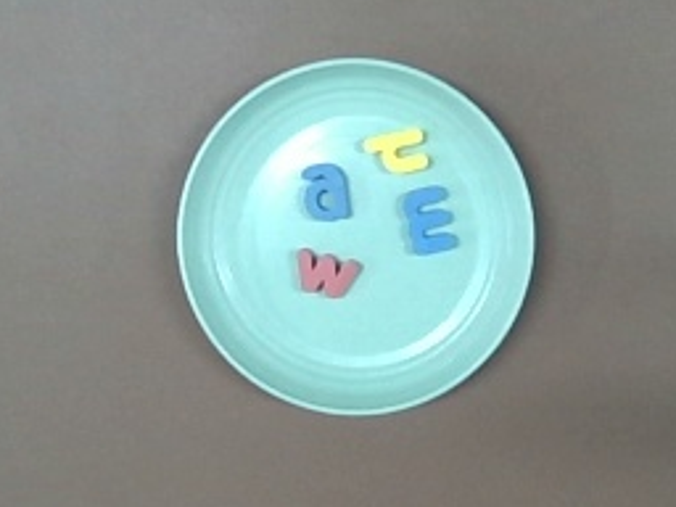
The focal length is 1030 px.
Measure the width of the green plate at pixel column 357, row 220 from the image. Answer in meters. 0.198m
